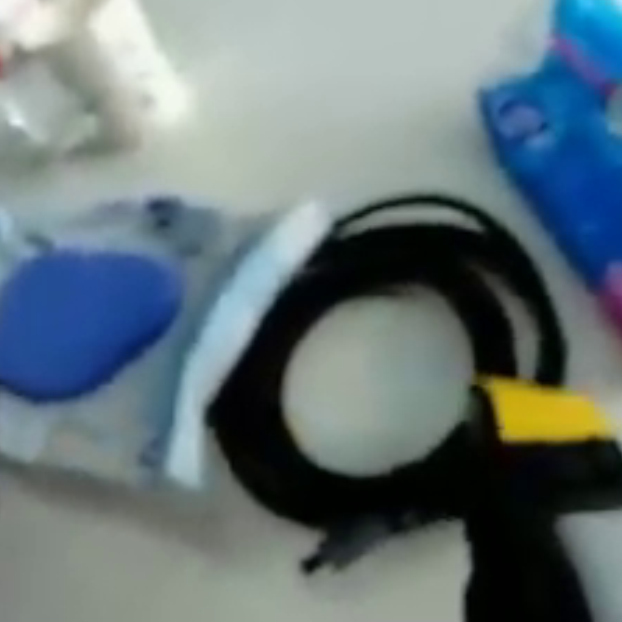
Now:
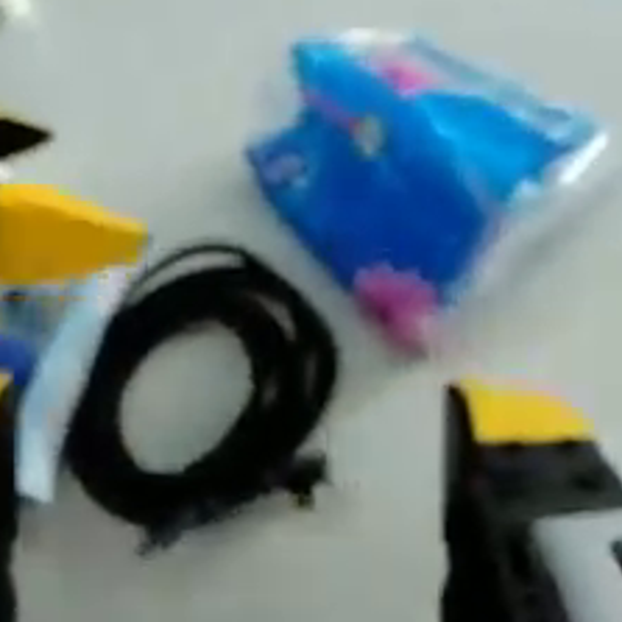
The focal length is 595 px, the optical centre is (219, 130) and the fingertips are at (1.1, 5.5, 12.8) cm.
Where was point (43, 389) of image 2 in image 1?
[212, 337]
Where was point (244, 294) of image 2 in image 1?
[465, 263]
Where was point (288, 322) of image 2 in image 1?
[509, 305]
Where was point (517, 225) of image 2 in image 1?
out of view
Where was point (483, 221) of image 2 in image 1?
out of view
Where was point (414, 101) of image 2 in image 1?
out of view
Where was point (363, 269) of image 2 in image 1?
[618, 263]
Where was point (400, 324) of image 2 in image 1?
out of view
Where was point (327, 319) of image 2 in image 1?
[559, 310]
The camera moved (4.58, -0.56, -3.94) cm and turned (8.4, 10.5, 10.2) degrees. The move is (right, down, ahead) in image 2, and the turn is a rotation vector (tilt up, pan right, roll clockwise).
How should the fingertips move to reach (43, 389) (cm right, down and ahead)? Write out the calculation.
Match in image 1: (212, 337)
Lens distortion: too large to triangulate
Depth ≈ 19.3 cm
Right of the camera ≈ -6.3 cm
Down from the camera ≈ 9.3 cm
From the fingertips = (right, down, depth) - fingertips = (-6.3, 9.3, 19.3) - (1.1, 5.5, 12.8) = (-7.4, 3.8, 6.5) cm
Between the fingers? no
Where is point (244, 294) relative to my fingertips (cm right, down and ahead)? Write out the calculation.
Match in image 1: (465, 263)
Lens distortion: too large to triangulate
Depth ≈ 21.6 cm
Right of the camera = (x - centre x) · depth / focal length = (244 - 219) · 21.6 / 595 = 0.9 cm
Down from the camera = (y - centre y) · depth / focal length = (294 - 130) · 21.6 / 595 = 6.0 cm
From the fingertips = (right, down, depth) - fingertips = (0.9, 6.0, 21.6) - (1.1, 5.5, 12.8) = (-0.2, 0.5, 8.8) cm
Between the fingers? no
